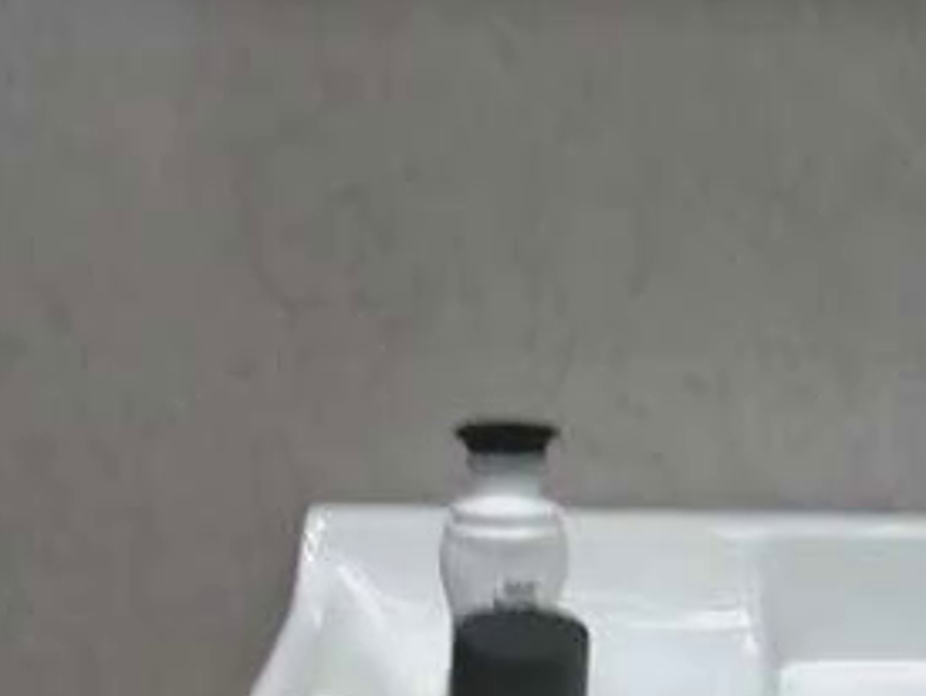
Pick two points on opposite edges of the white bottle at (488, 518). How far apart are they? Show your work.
Actual size ≈ 3.7 cm
Edges: (447, 518), (562, 518)
Size in pixels = 562 − 447 = 115 px
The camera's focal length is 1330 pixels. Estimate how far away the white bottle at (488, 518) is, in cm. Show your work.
Distance = focal length × actual size ÷ size in pixels = 1330 × 3.7 ÷ 115 = 42.8 cm
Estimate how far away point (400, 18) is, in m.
0.578
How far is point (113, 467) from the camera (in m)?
0.619
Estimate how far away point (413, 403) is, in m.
0.616
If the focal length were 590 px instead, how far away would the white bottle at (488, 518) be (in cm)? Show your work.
Distance = focal length × actual size ÷ size in pixels = 590 × 3.7 ÷ 115 = 19.0 cm
